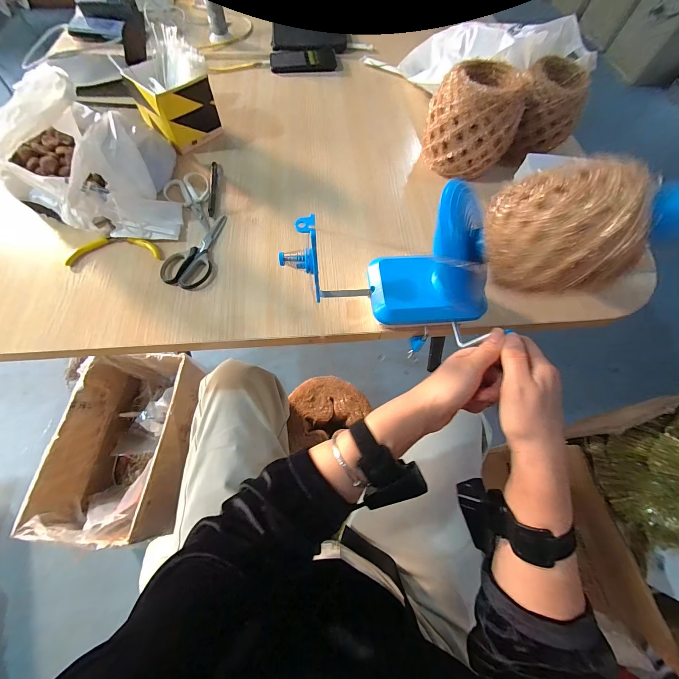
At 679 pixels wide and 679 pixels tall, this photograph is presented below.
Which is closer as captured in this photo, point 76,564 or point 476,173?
point 476,173

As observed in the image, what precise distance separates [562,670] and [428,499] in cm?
23.1

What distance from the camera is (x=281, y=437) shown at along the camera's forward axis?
65.4cm

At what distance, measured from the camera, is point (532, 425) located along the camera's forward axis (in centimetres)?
26.8

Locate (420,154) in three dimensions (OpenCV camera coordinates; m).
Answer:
(0.160, -0.365, 0.584)

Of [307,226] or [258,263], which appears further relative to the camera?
[258,263]

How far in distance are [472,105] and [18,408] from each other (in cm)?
164.2

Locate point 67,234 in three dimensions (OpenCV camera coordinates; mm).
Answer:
(-439, -169, 478)

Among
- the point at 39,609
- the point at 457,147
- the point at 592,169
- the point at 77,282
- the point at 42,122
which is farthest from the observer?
the point at 39,609

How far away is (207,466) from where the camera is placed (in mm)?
500

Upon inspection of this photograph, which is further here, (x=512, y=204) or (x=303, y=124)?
(x=303, y=124)

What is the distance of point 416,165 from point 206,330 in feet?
1.643

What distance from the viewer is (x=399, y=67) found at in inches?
28.07

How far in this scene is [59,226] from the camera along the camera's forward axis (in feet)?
1.572

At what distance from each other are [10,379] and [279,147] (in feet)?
4.417

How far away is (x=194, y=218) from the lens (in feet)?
1.636

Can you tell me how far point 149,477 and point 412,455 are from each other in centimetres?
62.3

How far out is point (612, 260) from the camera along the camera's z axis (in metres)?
0.234

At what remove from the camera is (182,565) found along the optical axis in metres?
0.264

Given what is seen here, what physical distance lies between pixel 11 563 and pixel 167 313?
1064 mm

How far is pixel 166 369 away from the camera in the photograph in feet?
2.805

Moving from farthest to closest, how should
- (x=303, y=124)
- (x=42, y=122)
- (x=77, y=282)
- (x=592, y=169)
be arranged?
(x=303, y=124), (x=77, y=282), (x=42, y=122), (x=592, y=169)

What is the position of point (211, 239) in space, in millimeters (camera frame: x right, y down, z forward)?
(-209, -164, 482)
